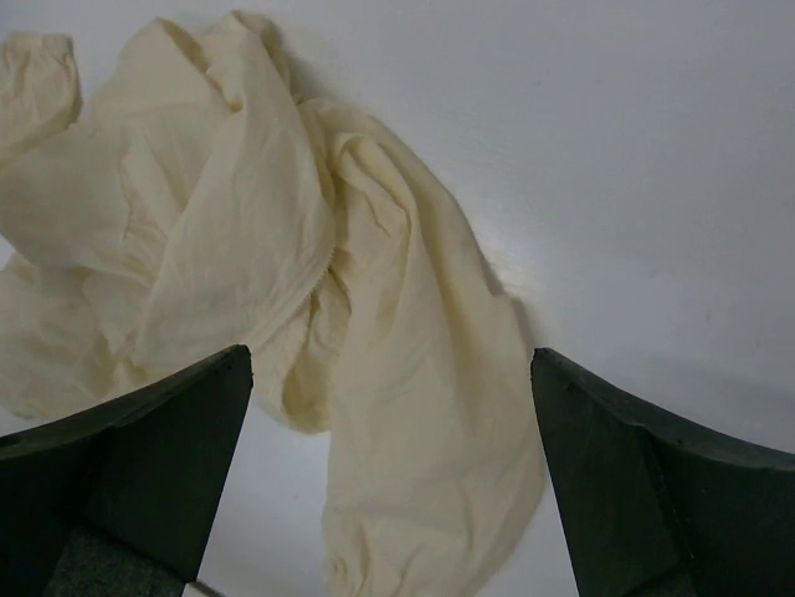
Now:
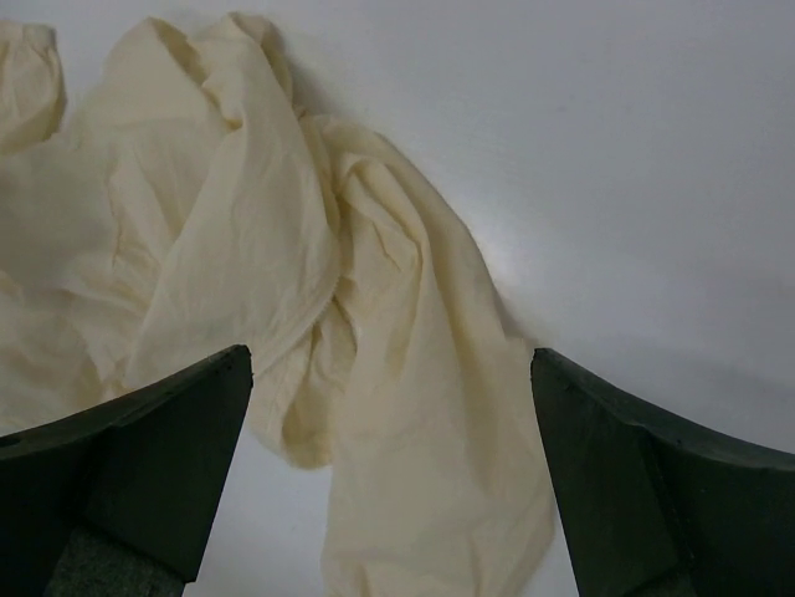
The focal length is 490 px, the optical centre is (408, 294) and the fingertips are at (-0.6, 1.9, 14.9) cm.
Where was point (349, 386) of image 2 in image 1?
[344, 345]
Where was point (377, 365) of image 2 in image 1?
[369, 323]
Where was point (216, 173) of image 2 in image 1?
[219, 149]
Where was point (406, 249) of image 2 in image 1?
[395, 216]
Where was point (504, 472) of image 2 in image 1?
[492, 419]
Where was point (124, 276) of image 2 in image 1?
[135, 251]
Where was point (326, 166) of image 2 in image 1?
[321, 144]
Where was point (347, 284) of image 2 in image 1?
[342, 255]
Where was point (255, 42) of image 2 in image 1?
[255, 35]
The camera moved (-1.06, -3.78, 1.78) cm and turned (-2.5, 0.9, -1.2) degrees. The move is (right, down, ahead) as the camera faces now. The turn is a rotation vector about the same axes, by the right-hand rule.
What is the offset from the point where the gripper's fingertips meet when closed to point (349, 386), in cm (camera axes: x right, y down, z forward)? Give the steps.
Match in image 1: (344, 345)
Lens distortion: small
With the camera's turn undone = (344, 345) rotated by (2.5, -0.9, 1.2) degrees = (336, 322)
Disparity in y = 322 − 386 = -64 px
Pixels from centre = 322 − 294 = 28 px
Depth = (focal length × move down − pixels from centre × move ahead) / disparity = (490 × (-3.78) − 28 × 1.78) / (-64) = (-1852.2 − 49.84) / (-64) = -1902.04 / (-64) = 29.7 cm
Right of the camera = (x − centre x) × depth / focal length = (349 − 408) × 29.7 / 490 = -3.6 cm
Down from the camera = (y − centre y) × depth / focal length = (386 − 294) × 29.7 / 490 = 5.6 cm
Offset = (right, down, depth) − fingertips = (-3.6, 5.6, 29.7) − (-0.6, 1.9, 14.9) = (-3.0, 3.7, 14.8) cm
Between the fingers? no
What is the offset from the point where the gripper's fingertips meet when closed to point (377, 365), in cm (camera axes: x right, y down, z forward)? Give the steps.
Match in image 1: (369, 323)
Lens distortion: small
With the camera's turn undone = (369, 323) rotated by (2.5, -0.9, 1.2) degrees = (361, 301)
Disparity in y = 301 − 365 = -64 px
Pixels from centre = 301 − 294 = 7 px
Depth = (focal length × move down − pixels from centre × move ahead) / disparity = (490 × (-3.78) − 7 × 1.78) / (-64) = (-1852.2 − 12.46) / (-64) = -1864.66 / (-64) = 29.1 cm
Right of the camera = (x − centre x) × depth / focal length = (377 − 408) × 29.1 / 490 = -1.8 cm
Down from the camera = (y − centre y) × depth / focal length = (365 − 294) × 29.1 / 490 = 4.2 cm
Offset = (right, down, depth) − fingertips = (-1.8, 4.2, 29.1) − (-0.6, 1.9, 14.9) = (-1.2, 2.3, 14.2) cm
Between the fingers? no
